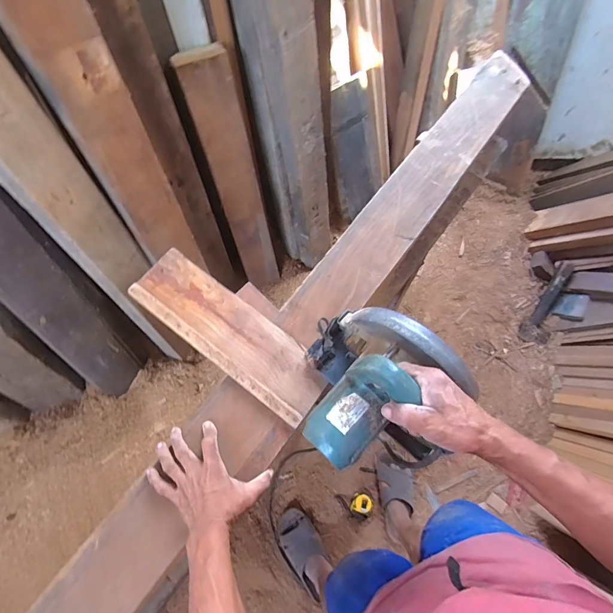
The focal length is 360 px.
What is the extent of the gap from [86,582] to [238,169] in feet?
2.83

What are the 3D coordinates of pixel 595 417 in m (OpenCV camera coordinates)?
(0.918, 0.353, 1.149)

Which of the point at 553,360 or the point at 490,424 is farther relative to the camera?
the point at 553,360

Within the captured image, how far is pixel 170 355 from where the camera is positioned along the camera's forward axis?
116.1cm

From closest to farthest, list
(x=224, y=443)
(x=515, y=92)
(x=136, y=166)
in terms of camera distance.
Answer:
1. (x=224, y=443)
2. (x=136, y=166)
3. (x=515, y=92)

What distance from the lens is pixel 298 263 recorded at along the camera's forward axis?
131.2 centimetres

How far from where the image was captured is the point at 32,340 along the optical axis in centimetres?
85.2

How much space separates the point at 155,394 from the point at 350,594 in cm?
78.3

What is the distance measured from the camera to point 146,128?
769mm

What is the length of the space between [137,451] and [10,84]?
89.7 cm

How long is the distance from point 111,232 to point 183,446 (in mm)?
524

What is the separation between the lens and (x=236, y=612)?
412 millimetres

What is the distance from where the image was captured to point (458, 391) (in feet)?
1.36

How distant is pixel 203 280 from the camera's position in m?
0.68

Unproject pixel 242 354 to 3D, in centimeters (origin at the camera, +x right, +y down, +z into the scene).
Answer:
(-11.2, 8.4, 63.3)

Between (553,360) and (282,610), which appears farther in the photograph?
(553,360)

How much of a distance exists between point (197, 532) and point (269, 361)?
0.871ft

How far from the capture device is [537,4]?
1.01 metres

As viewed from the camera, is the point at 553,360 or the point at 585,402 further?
the point at 553,360

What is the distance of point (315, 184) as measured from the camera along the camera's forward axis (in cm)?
105.3

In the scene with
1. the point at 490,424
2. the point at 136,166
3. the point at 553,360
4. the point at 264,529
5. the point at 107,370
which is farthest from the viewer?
the point at 553,360

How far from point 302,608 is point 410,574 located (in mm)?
781

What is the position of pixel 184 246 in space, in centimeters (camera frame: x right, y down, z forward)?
(-29.7, -14.5, 87.8)
